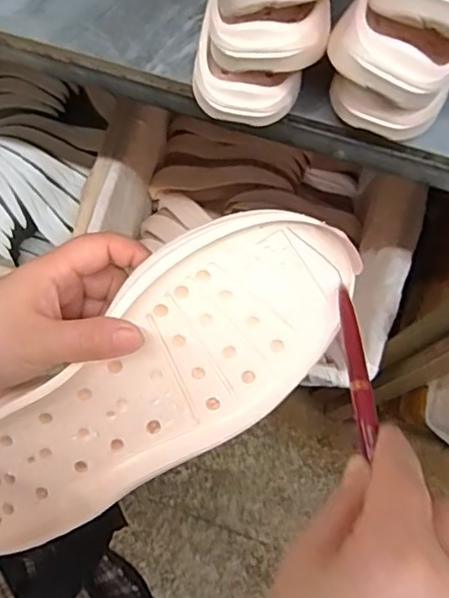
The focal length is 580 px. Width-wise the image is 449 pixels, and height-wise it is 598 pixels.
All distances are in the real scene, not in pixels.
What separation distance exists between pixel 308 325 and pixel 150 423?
0.102 m

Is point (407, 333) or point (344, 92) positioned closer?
point (344, 92)

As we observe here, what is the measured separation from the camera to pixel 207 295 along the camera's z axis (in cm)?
30.7

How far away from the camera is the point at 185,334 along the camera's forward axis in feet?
1.029

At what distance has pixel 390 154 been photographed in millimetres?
478

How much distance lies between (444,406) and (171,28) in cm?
71.3

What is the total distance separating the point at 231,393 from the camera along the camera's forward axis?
324 millimetres

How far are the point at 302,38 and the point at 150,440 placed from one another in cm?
26.9

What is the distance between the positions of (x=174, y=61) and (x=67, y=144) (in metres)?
0.701

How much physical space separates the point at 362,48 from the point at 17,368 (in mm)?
285

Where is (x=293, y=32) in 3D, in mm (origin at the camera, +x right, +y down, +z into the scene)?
(43, -171, 373)

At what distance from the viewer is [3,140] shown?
43.09 inches

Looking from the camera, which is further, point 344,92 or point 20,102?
point 20,102

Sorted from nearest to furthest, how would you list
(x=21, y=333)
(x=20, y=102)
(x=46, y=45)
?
(x=21, y=333) < (x=46, y=45) < (x=20, y=102)

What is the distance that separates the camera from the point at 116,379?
31.6 centimetres

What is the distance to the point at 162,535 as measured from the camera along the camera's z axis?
1238 millimetres

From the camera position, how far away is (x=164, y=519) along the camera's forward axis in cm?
125.2

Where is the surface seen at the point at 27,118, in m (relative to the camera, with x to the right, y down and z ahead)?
(-0.389, -0.356, 1.098)

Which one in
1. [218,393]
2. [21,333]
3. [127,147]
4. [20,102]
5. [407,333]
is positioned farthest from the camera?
[20,102]

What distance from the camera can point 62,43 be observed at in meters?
0.476

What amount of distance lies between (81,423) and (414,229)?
0.701 m

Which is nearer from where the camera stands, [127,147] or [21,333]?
[21,333]

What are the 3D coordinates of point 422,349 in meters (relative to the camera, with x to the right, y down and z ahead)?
(0.267, 0.067, 0.841)
